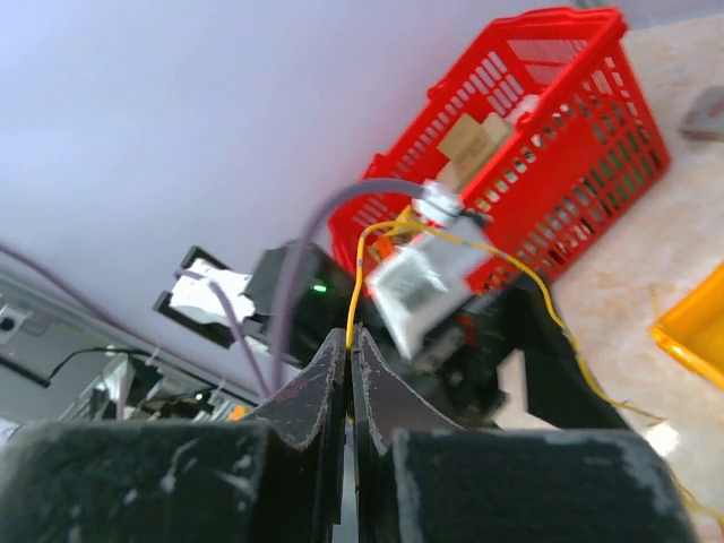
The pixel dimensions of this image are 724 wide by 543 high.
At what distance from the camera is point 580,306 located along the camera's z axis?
59.9cm

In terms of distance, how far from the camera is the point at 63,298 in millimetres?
764

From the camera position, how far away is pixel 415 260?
0.21 meters

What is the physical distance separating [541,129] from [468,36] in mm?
408

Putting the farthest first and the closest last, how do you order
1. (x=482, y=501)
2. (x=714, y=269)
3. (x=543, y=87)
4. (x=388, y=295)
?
(x=543, y=87), (x=714, y=269), (x=388, y=295), (x=482, y=501)

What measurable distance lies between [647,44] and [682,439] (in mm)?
685

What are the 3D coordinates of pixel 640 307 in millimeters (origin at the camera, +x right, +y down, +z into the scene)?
(338, 39, 533)

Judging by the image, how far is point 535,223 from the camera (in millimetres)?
581

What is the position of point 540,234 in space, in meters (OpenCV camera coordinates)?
(0.239, -0.054, 0.593)

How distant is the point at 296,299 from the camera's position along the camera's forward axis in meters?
0.26

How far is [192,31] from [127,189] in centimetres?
27.3

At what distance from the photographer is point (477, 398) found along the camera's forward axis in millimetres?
260

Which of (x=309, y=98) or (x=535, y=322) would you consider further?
(x=309, y=98)

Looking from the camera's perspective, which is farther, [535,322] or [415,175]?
[415,175]

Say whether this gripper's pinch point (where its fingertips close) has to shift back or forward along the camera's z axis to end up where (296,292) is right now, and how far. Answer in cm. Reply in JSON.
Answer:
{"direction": "forward", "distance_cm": 11.4}

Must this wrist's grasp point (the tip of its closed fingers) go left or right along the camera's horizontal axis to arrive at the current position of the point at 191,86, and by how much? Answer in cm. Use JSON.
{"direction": "left", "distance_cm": 27.0}

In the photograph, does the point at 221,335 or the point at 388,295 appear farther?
the point at 221,335

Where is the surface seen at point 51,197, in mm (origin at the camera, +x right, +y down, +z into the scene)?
(-498, -125, 703)

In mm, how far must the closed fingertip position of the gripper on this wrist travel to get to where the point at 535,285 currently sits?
152

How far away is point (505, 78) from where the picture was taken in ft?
2.49

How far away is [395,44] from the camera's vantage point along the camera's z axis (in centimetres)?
77.6

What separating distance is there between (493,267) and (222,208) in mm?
477

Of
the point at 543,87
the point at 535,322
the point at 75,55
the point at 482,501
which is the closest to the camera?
the point at 482,501

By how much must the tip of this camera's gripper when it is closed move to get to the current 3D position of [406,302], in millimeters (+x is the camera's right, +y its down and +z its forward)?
(26, -6, 75)

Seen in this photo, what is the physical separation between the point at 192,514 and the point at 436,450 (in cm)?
1.7

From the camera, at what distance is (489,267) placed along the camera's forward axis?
1.962 feet

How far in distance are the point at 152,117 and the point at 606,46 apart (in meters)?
0.64
